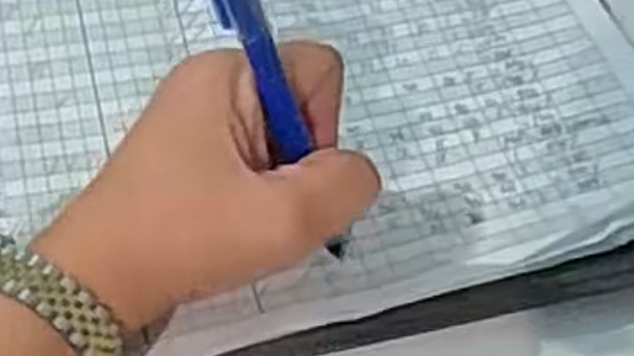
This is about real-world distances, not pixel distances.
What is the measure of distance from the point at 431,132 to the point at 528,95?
0.044m

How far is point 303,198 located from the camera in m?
0.331

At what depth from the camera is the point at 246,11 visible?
32.9 centimetres

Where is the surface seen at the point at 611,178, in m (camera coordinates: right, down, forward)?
(0.109, 0.000, 0.409)

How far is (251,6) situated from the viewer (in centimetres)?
32.9

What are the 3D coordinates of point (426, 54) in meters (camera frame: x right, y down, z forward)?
(0.046, -0.052, 0.461)

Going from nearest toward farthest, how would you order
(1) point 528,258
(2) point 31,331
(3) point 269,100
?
1. (2) point 31,331
2. (3) point 269,100
3. (1) point 528,258

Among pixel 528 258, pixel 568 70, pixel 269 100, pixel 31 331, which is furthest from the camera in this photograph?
pixel 568 70

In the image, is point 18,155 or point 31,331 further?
point 18,155

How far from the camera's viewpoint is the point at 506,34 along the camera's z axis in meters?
0.467

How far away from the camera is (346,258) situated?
39.3 cm

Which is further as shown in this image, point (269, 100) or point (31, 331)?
point (269, 100)

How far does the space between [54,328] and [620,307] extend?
195 mm

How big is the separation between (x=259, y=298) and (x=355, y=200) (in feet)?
0.213

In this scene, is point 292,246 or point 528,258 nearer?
point 292,246

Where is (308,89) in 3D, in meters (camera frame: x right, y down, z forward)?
(-0.003, -0.029, 0.364)

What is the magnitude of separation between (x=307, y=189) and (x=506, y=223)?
0.100 metres

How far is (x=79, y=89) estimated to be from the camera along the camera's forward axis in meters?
0.436

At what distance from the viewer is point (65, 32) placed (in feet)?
1.479

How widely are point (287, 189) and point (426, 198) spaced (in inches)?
3.77

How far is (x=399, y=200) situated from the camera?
414 mm

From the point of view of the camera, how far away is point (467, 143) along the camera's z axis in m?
0.431

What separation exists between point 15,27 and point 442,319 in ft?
0.693
